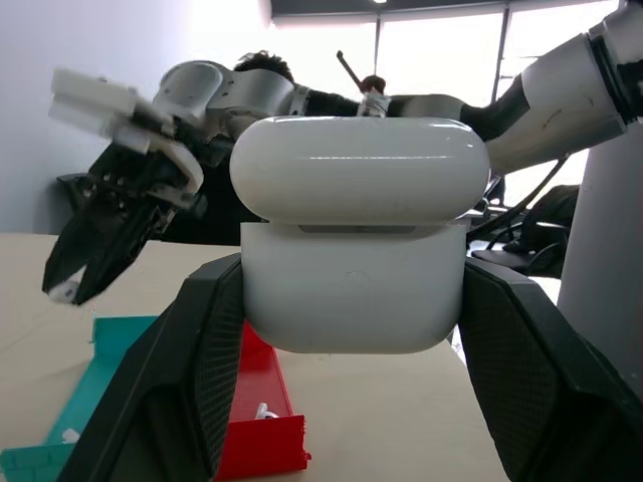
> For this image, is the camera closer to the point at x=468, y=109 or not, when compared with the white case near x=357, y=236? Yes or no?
no
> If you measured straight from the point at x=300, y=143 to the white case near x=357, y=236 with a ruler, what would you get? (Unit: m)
That's roughly 0.023 meters.
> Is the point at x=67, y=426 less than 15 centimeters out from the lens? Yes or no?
no
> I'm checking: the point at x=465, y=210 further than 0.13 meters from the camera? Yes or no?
no
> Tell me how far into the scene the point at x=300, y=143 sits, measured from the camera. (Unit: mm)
77 millimeters.
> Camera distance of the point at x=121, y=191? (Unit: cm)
Depth: 23.6 centimeters.
